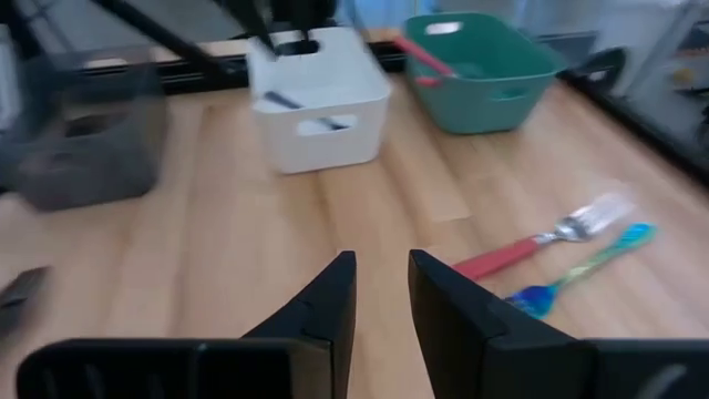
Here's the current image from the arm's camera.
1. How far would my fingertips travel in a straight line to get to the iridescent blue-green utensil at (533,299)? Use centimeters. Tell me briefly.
About 22.2 cm from the iridescent blue-green utensil at (533,299).
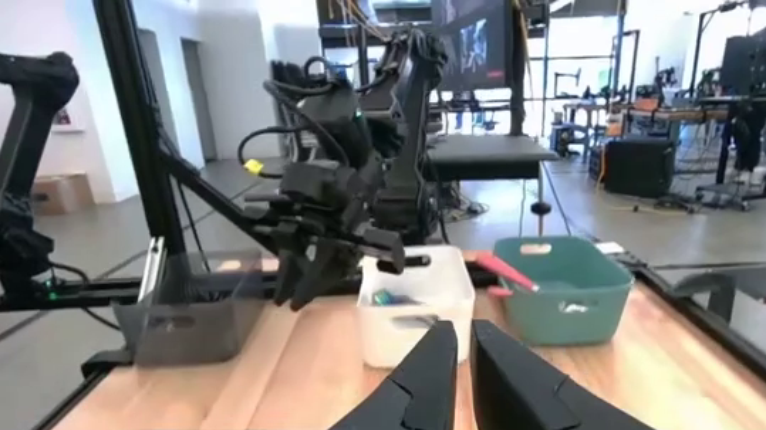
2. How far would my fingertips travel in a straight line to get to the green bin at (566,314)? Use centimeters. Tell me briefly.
About 45.0 cm from the green bin at (566,314).
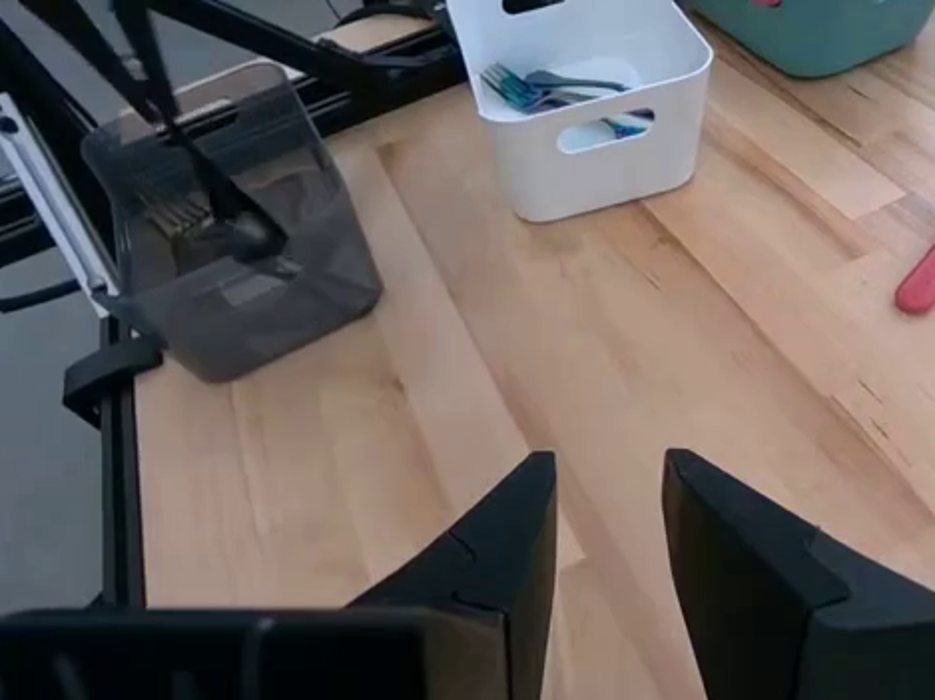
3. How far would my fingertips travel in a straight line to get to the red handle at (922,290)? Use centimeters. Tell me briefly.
About 29.8 cm from the red handle at (922,290).
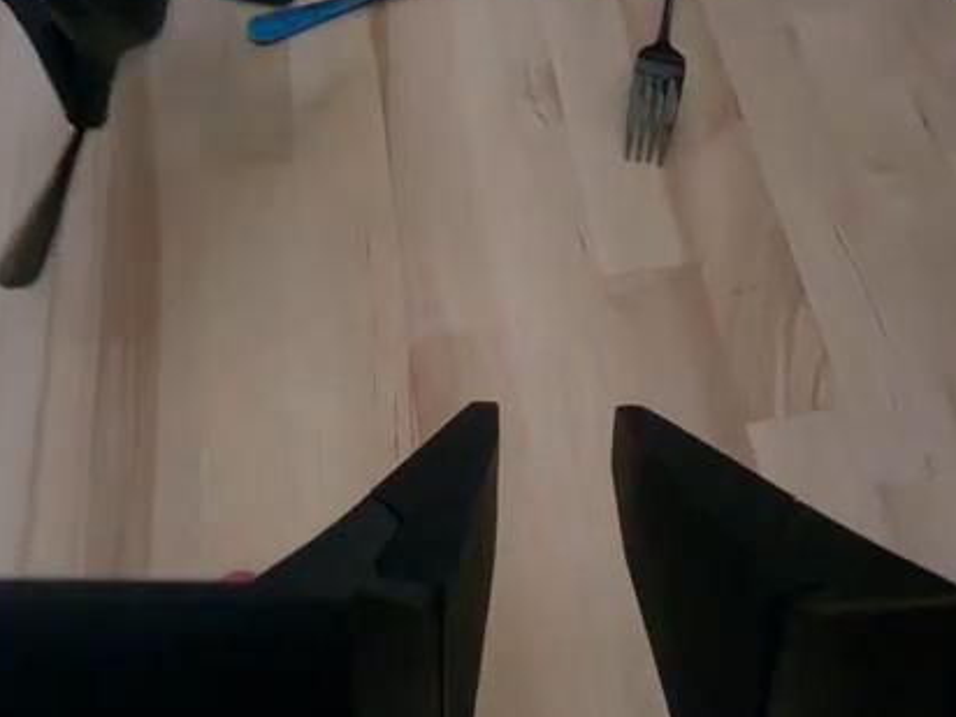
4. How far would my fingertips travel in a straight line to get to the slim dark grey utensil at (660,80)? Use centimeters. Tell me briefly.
About 31.7 cm from the slim dark grey utensil at (660,80).
